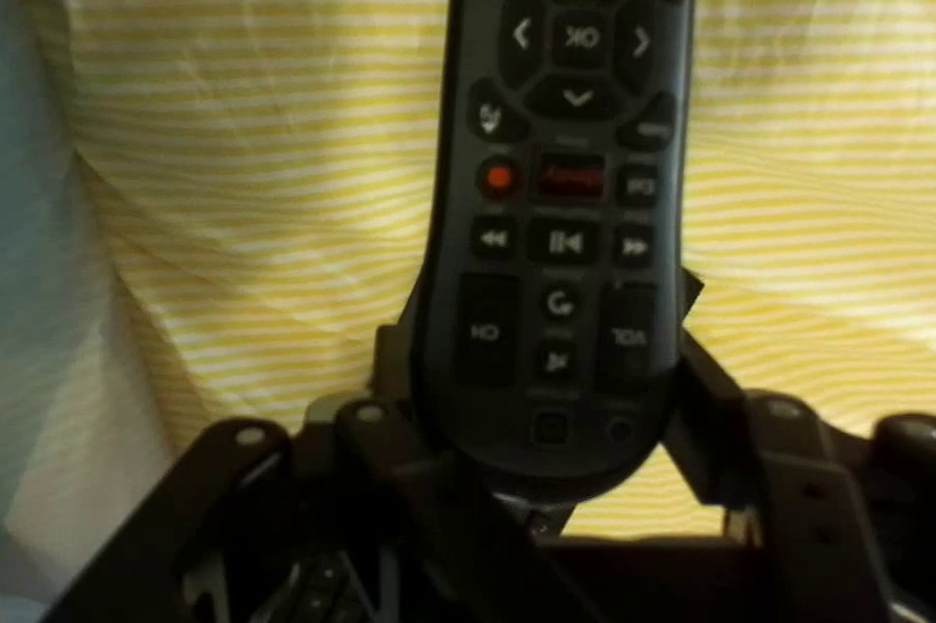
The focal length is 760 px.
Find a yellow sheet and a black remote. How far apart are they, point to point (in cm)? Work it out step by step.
Yellow sheet: pixel (240, 10), depth ≈ 29.0 cm
Black remote: pixel (550, 313), depth ≈ 13.7 cm
Offset in the image plane ≈ 13.7 cm
Depth offset = 29.0 - 13.7 = 15.3 cm
Distance = √(offset in the image plane² + depth offset²) = √(13.7² + 15.3²) = 20.5 cm
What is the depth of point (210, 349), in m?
0.363
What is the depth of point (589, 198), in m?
0.136
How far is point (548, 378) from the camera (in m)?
0.137
